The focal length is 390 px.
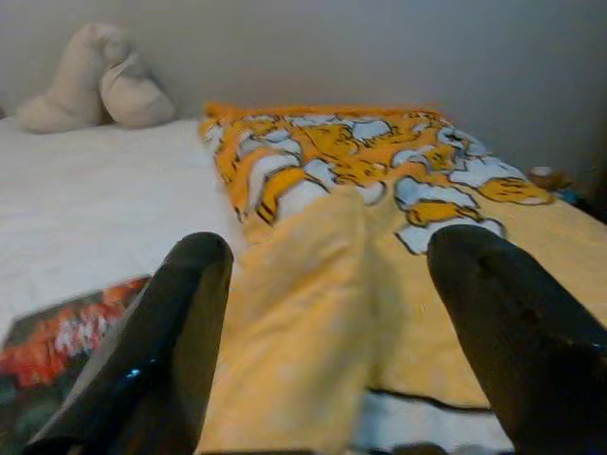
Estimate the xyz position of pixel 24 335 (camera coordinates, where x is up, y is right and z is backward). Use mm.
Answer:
(-109, -270, -365)

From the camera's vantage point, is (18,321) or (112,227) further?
(112,227)

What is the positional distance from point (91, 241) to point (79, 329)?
0.232m

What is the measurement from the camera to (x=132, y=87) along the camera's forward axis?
3.887ft

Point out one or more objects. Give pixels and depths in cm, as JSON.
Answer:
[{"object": "rumpled blanket", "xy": [313, 264], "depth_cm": 28.9}, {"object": "book", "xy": [58, 346], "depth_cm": 34.0}]

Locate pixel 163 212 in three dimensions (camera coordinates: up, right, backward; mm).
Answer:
(15, -233, -631)

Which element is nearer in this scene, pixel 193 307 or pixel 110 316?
pixel 193 307

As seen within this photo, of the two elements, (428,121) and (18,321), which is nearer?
(18,321)

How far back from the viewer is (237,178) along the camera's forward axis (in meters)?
0.624

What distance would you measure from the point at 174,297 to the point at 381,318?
29.8cm

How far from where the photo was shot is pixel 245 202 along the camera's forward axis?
543 mm

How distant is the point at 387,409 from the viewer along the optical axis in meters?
0.270

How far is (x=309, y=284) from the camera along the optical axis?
28.2 centimetres

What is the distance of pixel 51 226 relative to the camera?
1.979 ft

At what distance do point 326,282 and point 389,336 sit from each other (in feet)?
0.293

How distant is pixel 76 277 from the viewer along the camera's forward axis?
0.466 meters

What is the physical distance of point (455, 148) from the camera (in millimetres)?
801

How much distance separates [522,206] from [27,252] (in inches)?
28.26
